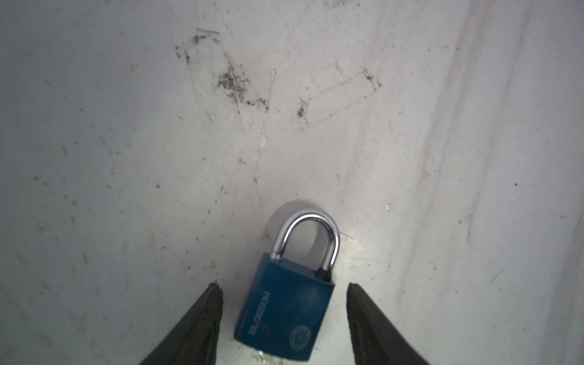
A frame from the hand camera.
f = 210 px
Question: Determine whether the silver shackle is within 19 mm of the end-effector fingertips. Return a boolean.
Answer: false

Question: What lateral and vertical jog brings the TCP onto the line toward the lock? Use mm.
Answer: right: 3 mm and up: 5 mm

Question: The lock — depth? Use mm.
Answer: ~92 mm

